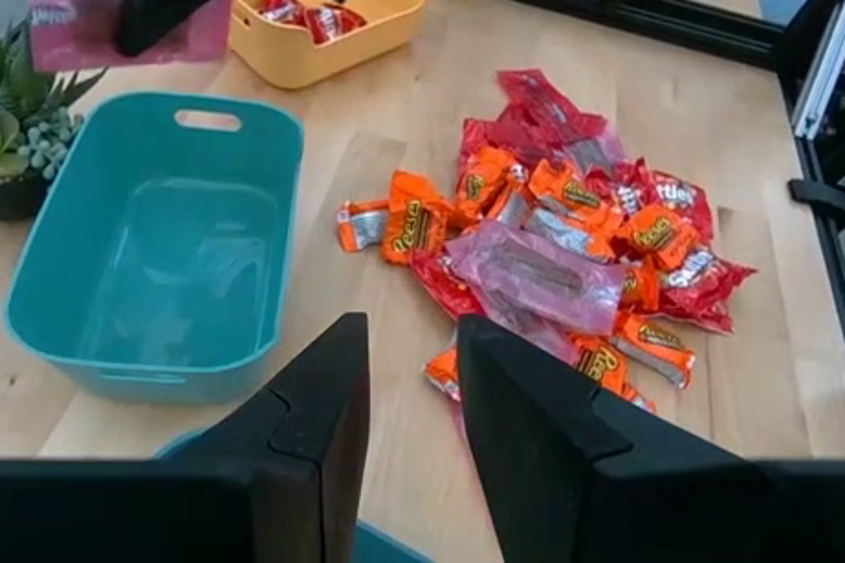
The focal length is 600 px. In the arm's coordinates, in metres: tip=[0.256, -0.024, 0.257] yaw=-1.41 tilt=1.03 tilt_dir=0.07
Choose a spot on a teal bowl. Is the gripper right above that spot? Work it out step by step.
Teal bowl: pixel (153, 270)
Where the gripper would land: below the image
Offset right in the image ≈ -0.126 m
Offset up in the image ≈ 0.188 m
Image right, in the arm's axes = (cos(yaw), sin(yaw)) = (cos(-1.41), sin(-1.41)) = (0.160, -0.987)
Image up, in the arm's axes = (-sin(yaw), cos(yaw)) = (0.987, 0.160)
Move = offset right · image right + offset up · image up = -0.126 · (0.160, -0.987) + 0.188 · (0.987, 0.160) = (0.165, 0.154) m
Target = tip + move = (0.256, -0.024) + (0.165, 0.154) = (0.421, 0.130) m
Distance to move = √(0.165² + 0.154²) = 0.226 m
Lined up (within 0.02 m)? 0.226 ≥ 0.02, so no
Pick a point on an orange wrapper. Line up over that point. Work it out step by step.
Orange wrapper: pixel (422, 211)
Where the gripper would land: below the image
Offset right in the image ≈ 0.061 m
Offset up in the image ≈ 0.233 m
Image right, in the arm's axes = (cos(yaw), sin(yaw)) = (cos(-1.41), sin(-1.41)) = (0.160, -0.987)
Image up, in the arm's axes = (-sin(yaw), cos(yaw)) = (0.987, 0.160)
Move = offset right · image right + offset up · image up = 0.061 · (0.160, -0.987) + 0.233 · (0.987, 0.160) = (0.240, -0.023) m
Target = tip + move = (0.256, -0.024) + (0.240, -0.023) = (0.496, -0.047) m
Distance to move = √(0.240² + (-0.023)²) = 0.241 m
Lined up already (within 0.02 m)? 0.241 ≥ 0.02, so no
